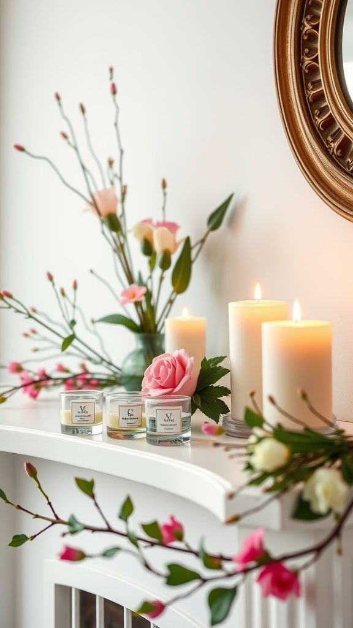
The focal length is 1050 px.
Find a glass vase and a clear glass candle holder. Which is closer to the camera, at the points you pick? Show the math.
Glass vase: at (141, 359), depth: about 147.0 cm
Clear glass candle holder: at (125, 415), depth: about 127.9 cm
Depths: 127.9 < 147.0
Closer: clear glass candle holder
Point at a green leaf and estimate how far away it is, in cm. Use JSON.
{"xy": [182, 268], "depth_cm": 146.9}
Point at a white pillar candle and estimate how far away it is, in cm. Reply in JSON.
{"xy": [248, 348], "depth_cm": 125.6}
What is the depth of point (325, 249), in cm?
132.7
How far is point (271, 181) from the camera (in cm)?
138.9
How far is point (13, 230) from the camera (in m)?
1.84
